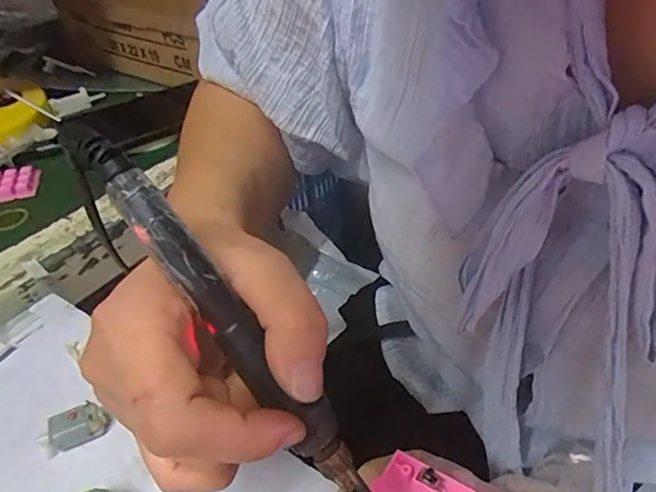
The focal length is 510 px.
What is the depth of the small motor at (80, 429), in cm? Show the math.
Endpoints: (40, 442), (108, 413)
True size ≈ 4.2 cm
Size in pixels = √((108 − 40)² + (442 − 413)²) = 74 px
Distance from the camera = focal length × true size ÷ size in pixels = 510 × 4.2 ÷ 74 = 28.9 cm
